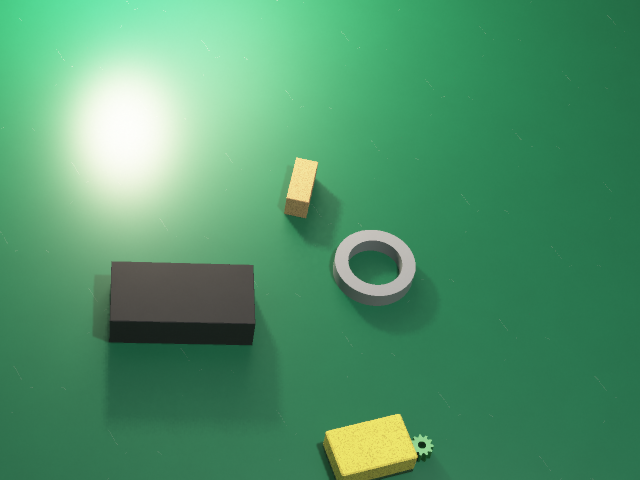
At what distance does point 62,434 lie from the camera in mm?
2116

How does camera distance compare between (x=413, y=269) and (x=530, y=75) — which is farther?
(x=530, y=75)

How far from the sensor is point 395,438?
212.5 centimetres

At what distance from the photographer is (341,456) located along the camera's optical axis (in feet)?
6.890

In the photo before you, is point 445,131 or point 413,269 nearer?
point 413,269

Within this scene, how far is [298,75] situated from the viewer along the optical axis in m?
2.530

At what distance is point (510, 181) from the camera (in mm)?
2453

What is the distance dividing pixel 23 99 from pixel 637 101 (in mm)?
938

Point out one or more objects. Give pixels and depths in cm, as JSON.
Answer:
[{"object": "box", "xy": [182, 303], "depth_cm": 219.3}]

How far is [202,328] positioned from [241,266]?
10.7 centimetres

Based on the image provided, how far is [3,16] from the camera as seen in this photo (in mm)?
2533

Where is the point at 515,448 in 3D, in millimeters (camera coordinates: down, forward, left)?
(274, 2180, -257)

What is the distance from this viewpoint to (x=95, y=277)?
7.434 feet

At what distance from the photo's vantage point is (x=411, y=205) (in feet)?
7.887

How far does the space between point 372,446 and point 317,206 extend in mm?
417

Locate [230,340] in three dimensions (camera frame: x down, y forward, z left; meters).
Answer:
(0.134, 2.216, 0.119)

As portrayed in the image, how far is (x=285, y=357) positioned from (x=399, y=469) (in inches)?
8.84
